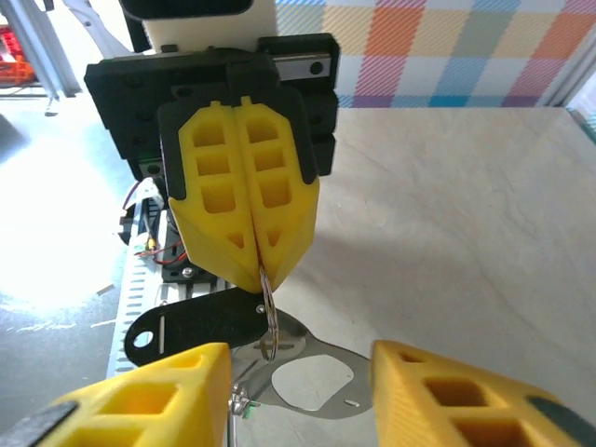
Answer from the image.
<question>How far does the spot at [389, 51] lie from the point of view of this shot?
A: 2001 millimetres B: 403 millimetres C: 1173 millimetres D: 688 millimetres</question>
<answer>D</answer>
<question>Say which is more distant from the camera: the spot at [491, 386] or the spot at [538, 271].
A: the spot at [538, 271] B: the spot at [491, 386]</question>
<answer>A</answer>
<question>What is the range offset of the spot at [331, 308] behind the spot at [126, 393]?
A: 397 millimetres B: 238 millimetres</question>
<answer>A</answer>
